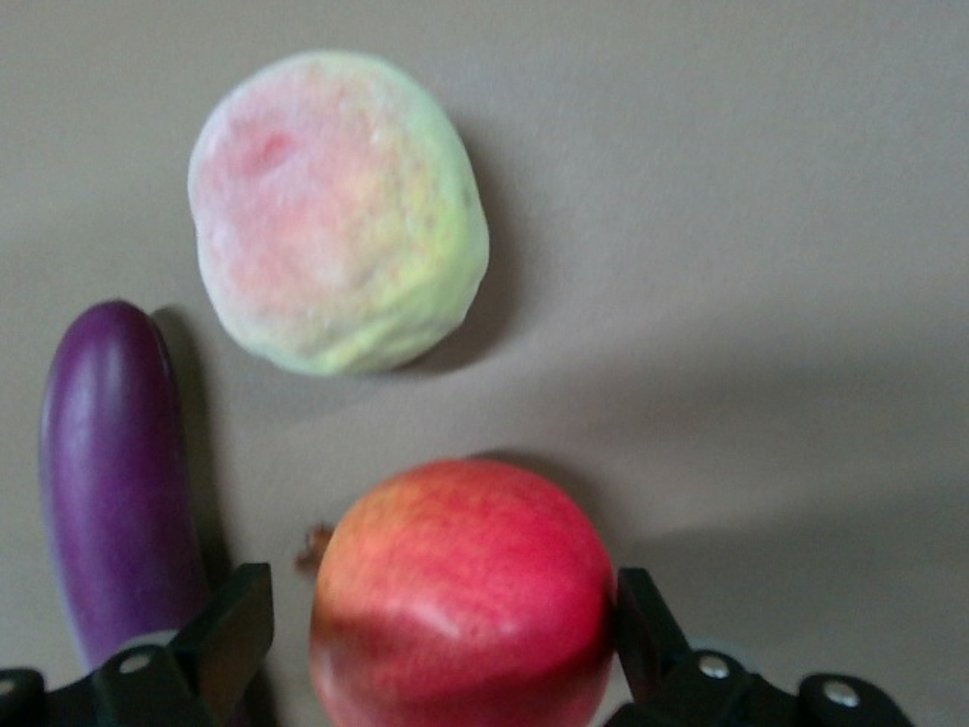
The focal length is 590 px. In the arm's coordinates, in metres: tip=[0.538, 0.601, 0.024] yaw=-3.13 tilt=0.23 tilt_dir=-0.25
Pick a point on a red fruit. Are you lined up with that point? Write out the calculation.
Red fruit: pixel (462, 591)
Going straight down, the gripper lands at: (449, 579)
Gap right in the picture ≈ 0.013 m
Gap up in the picture ≈ 0.014 m (measured parallel to the ground, though from here the point appears below the landing spot)
Picture right, in the arm's axes = (cos(yaw), sin(yaw)) = (cos(-3.13), sin(-3.13)) = (-1.000, -0.012)
Picture up, in the arm's axes = (-sin(yaw), cos(yaw)) = (0.012, -1.000)
Move = gap right × picture right + gap up × picture up = 0.013 × (-1.000, -0.012) + 0.014 × (0.012, -1.000) = (-0.013, -0.014) m
Goal = tip + move = (0.538, 0.601) + (-0.013, -0.014) = (0.525, 0.587) m
Length of the move = √((-0.013)² + (-0.014)²) = 0.019 m
Lined up (within 0.02 m)? 0.019 < 0.02, so yes
